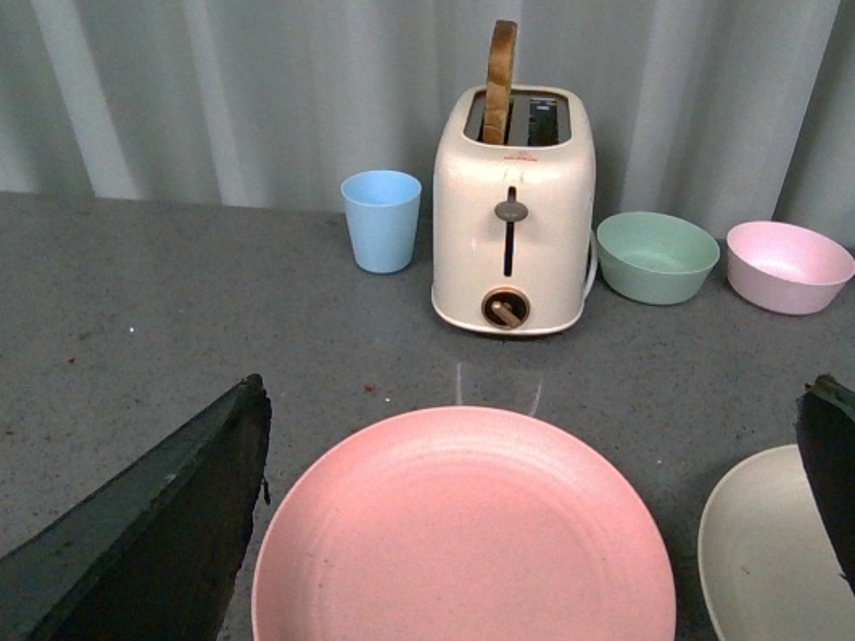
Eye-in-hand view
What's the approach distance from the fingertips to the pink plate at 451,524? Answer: 7.4 inches.
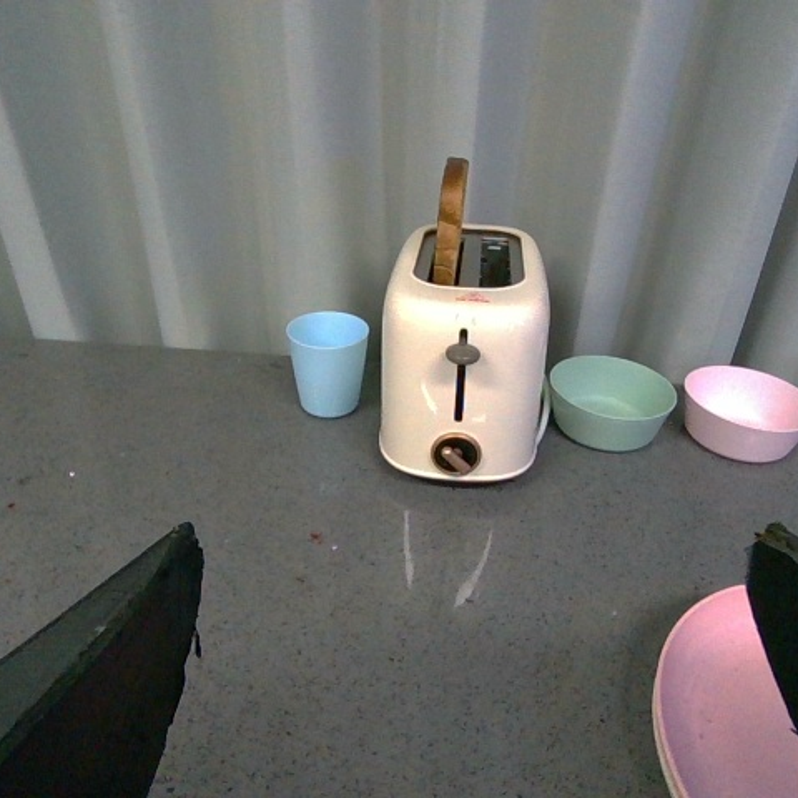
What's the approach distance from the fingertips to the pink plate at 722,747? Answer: 5.5 inches.
